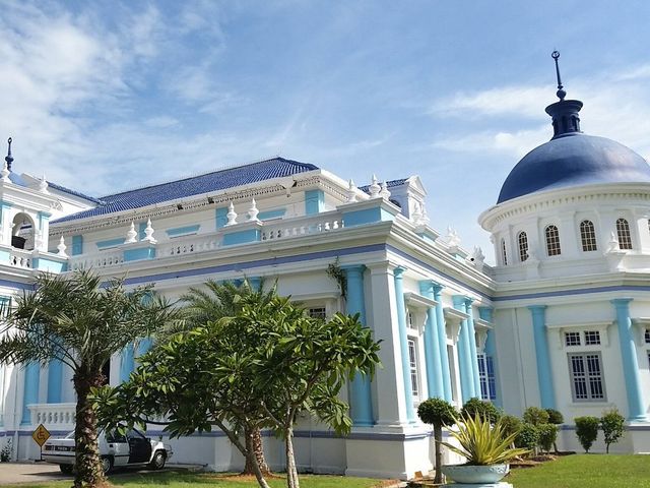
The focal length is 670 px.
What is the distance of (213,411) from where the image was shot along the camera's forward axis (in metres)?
9.97

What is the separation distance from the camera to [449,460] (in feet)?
60.7

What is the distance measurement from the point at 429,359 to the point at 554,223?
11.0 m

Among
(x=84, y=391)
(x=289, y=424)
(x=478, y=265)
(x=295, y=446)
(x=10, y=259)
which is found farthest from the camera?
(x=478, y=265)

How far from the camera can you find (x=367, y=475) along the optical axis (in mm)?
15438

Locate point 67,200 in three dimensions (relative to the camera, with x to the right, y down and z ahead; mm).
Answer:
(-11198, -1877, 28938)

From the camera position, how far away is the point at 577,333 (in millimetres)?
24562

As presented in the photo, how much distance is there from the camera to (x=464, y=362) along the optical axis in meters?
21.8

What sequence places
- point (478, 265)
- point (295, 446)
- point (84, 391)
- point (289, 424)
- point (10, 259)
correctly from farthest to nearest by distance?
1. point (478, 265)
2. point (10, 259)
3. point (295, 446)
4. point (84, 391)
5. point (289, 424)

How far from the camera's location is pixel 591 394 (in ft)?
78.2

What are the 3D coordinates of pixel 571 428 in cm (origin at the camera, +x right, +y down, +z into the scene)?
(872, 652, 2355)

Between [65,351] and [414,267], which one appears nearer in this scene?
[65,351]

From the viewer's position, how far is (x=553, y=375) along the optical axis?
2445 cm

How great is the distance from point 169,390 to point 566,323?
18527 mm

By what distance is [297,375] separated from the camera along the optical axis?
30.8 ft

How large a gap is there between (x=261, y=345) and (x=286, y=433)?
1.35 m

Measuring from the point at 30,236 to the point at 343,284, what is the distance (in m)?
13.3

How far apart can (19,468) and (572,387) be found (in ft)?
60.1

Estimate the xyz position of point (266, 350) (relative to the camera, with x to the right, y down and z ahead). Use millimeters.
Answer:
(-824, 1498, 9391)

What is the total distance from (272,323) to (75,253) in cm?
1885

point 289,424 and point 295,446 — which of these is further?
point 295,446

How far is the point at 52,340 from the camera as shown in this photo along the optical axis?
42.1 feet

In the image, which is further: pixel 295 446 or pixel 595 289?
pixel 595 289
